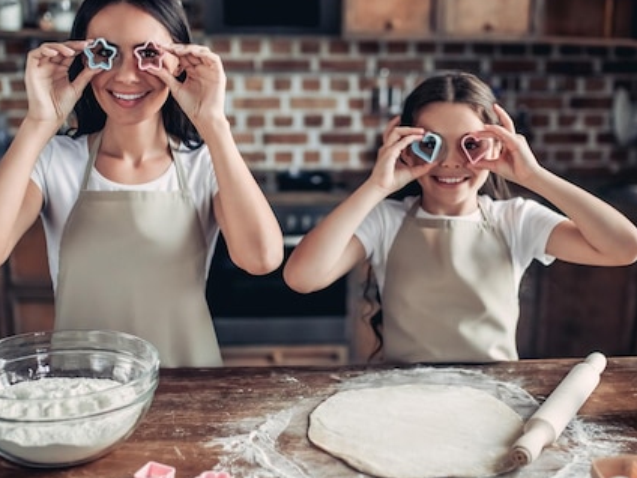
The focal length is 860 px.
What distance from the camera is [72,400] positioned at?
45.6 inches

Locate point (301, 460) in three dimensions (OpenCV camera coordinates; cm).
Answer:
(-2, 31, 119)

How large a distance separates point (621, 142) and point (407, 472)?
3.06m

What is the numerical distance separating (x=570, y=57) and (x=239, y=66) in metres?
1.48

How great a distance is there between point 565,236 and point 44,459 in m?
1.10

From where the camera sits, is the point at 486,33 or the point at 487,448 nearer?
the point at 487,448

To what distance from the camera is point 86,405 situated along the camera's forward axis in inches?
45.7

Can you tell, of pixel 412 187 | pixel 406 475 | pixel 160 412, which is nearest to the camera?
pixel 406 475

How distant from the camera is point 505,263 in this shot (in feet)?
6.03

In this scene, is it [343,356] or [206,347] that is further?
[343,356]

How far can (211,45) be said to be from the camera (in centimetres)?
376

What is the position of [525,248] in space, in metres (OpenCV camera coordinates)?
(0.45, 0.02, 1.84)

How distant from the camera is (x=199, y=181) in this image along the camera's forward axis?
1.81 m

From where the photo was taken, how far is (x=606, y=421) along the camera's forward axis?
132 cm

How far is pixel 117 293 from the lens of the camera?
1772mm

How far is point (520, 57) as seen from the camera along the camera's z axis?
12.5 ft

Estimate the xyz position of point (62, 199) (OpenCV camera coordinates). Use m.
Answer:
(-0.53, -0.08, 1.79)

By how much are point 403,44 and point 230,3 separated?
0.80 meters

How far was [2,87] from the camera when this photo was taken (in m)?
3.79

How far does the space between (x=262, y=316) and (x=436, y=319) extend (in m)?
1.60

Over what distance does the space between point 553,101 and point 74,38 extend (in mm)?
2618

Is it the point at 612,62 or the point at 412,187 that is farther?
the point at 612,62

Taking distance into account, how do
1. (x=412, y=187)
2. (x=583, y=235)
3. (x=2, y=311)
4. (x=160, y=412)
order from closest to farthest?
(x=160, y=412) < (x=583, y=235) < (x=412, y=187) < (x=2, y=311)
